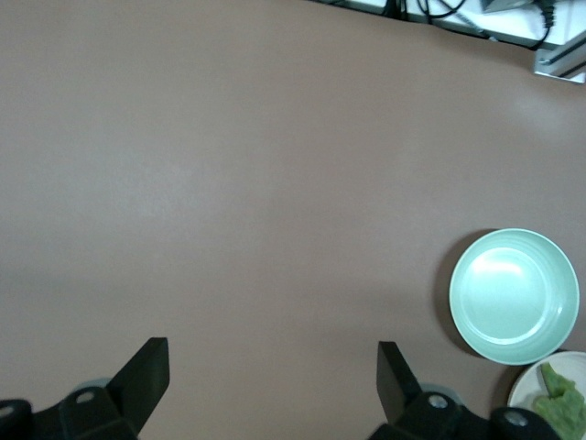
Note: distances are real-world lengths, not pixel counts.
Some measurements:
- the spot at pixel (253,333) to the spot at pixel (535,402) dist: 44.0cm
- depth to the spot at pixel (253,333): 51.5cm
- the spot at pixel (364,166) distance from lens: 53.4cm
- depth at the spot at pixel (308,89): 53.2cm
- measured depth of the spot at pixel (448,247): 53.8cm
